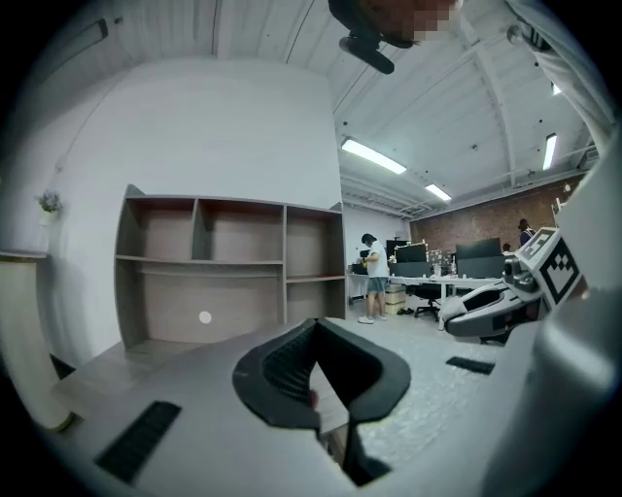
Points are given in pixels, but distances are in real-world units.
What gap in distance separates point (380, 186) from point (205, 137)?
3.659 m

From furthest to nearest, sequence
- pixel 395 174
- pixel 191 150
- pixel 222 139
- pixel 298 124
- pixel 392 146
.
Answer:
pixel 395 174 → pixel 392 146 → pixel 298 124 → pixel 222 139 → pixel 191 150

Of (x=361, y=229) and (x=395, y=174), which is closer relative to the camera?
(x=395, y=174)

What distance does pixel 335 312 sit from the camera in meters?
0.639

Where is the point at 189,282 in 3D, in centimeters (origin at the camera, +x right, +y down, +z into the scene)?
(-48.5, 14.6, 46.7)

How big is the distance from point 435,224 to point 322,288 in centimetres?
573.1

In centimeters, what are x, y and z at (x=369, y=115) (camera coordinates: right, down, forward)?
(76.6, -176.9, 151.3)

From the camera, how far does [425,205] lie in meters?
4.182

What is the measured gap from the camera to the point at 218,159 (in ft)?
1.834

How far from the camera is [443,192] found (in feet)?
9.496

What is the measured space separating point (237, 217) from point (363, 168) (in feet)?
9.643

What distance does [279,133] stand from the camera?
2.292 feet

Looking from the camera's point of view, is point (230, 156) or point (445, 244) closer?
point (230, 156)

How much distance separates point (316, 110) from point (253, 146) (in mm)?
623

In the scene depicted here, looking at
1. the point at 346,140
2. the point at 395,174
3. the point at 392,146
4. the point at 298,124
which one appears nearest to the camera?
the point at 298,124

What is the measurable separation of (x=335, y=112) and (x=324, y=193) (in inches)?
65.58

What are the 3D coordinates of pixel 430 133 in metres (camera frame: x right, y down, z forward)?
(1.855, -1.787, 1.604)

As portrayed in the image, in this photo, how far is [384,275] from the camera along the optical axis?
2.416 meters

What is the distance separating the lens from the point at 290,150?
28.05 inches

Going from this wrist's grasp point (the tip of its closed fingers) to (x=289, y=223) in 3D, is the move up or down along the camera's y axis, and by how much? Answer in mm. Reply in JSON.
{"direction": "up", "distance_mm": 156}

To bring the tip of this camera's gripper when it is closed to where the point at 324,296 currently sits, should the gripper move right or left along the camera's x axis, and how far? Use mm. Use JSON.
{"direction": "right", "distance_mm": 47}

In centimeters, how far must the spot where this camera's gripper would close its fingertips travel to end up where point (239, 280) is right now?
54.3

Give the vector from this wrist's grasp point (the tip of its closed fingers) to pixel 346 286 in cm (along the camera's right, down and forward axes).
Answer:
(13.3, 11.9, 48.7)

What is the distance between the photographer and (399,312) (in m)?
2.594

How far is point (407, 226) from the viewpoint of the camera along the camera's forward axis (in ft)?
17.046

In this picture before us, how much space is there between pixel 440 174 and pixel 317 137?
11.879 ft
